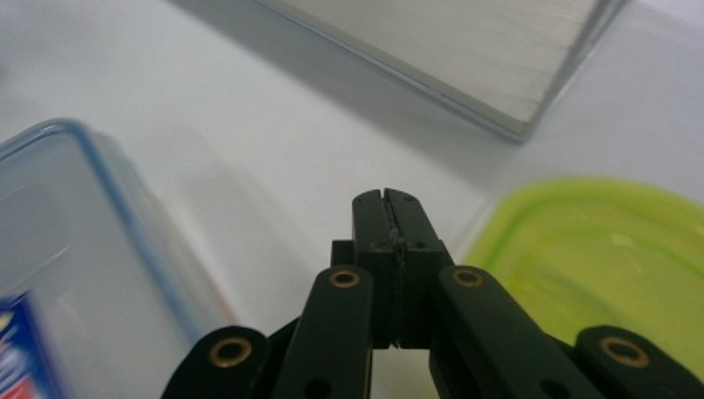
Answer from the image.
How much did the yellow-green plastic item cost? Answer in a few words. The photo can't show that.
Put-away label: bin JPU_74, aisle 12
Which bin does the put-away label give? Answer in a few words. JPU_74
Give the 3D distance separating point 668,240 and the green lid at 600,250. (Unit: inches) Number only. 1.3
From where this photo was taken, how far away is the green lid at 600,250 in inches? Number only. 6.8
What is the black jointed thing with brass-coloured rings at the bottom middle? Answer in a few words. A robot gripper.
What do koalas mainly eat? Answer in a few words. Eucalyptus leaves.
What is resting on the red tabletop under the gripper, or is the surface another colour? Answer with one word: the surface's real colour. White
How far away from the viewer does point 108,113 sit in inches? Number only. 9.5
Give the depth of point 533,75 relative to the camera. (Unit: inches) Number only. 8.1
